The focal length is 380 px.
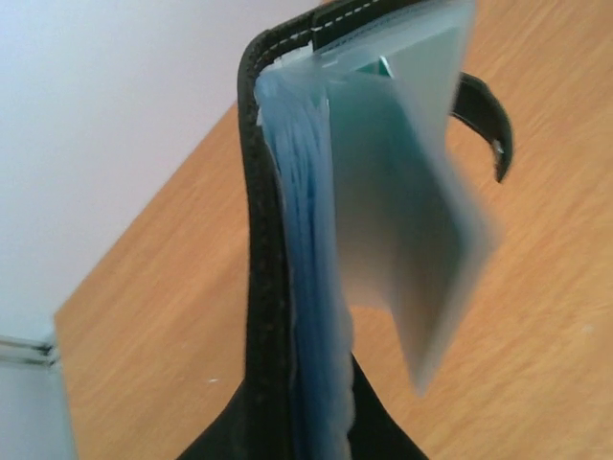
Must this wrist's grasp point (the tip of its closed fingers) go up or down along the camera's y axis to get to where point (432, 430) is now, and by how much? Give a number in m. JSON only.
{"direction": "down", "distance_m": 0.109}

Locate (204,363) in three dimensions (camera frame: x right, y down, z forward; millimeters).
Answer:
(-103, 142, 388)

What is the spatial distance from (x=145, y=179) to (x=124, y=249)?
10.7 centimetres

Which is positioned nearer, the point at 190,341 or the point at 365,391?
the point at 365,391

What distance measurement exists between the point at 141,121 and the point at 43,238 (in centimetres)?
21.1

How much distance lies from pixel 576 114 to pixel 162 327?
462 mm

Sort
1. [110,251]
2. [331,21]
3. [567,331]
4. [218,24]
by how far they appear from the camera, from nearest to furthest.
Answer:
1. [331,21]
2. [567,331]
3. [218,24]
4. [110,251]

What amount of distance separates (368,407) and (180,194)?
0.513 m

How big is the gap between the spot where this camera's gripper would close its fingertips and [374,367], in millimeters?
224

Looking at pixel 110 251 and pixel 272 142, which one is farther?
pixel 110 251

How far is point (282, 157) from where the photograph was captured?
63 millimetres

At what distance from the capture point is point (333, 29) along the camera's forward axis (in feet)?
0.255

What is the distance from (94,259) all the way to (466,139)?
54.0 cm

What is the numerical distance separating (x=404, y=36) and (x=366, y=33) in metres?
0.010

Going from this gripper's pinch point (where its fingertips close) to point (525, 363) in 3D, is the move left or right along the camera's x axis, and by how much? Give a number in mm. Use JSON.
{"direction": "right", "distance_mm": 148}

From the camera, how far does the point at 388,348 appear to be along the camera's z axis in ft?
0.980

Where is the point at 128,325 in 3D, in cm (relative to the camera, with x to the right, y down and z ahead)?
(-22.3, 12.5, 47.6)

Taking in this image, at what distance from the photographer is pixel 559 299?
0.253 m

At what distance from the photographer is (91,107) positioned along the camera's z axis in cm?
45.9

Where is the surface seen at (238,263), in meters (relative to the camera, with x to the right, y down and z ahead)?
(-0.073, 0.040, 0.421)

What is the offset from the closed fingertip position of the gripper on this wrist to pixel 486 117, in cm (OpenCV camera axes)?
(7.0, -7.6, 4.8)

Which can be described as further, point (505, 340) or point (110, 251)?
point (110, 251)

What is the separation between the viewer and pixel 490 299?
275 millimetres

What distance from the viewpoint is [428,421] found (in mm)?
264

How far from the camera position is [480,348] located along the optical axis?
0.266 m

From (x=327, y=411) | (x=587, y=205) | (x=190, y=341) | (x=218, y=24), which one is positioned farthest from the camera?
(x=218, y=24)

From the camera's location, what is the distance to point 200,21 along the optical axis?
476 millimetres
